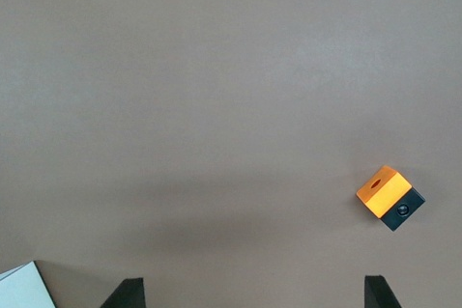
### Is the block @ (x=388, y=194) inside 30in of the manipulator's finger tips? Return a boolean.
True

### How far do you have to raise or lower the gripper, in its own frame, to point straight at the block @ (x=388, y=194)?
2.4in down

